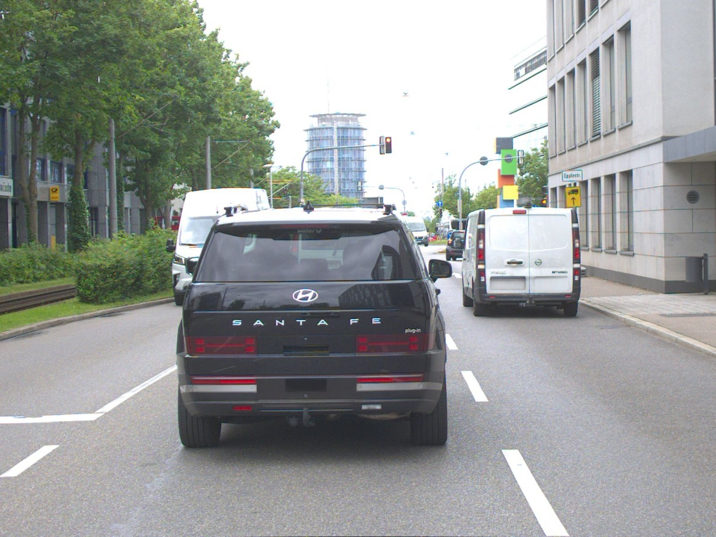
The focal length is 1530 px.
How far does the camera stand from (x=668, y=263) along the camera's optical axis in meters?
33.6

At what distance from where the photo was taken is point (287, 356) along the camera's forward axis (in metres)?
9.69

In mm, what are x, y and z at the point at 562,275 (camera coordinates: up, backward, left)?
(-117, -26304, -3506)

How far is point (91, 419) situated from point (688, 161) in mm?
20093

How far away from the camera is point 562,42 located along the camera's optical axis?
5457 centimetres

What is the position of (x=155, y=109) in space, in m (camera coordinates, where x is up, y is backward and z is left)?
(6.88, -66.77, 8.79)

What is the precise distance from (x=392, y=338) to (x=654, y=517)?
6.86ft

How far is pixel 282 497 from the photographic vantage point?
909 centimetres

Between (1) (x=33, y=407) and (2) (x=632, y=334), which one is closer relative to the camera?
(1) (x=33, y=407)

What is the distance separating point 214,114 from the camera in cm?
7411

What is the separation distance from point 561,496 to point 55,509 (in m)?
2.89

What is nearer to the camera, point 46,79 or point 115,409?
point 115,409

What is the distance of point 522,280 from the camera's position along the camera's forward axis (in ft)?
86.2

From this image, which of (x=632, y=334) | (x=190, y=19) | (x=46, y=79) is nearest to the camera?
(x=632, y=334)

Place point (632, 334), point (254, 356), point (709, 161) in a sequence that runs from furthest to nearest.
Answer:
point (709, 161) → point (632, 334) → point (254, 356)

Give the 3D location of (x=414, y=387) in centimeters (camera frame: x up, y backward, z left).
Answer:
(-75, -970, -36)

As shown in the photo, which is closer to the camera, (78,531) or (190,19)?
(78,531)

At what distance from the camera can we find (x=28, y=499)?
907 cm

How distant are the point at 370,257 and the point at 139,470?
210 centimetres

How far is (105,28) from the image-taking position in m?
49.5

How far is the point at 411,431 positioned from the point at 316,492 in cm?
134

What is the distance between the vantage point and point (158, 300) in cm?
3648

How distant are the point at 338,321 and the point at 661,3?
85.3 ft
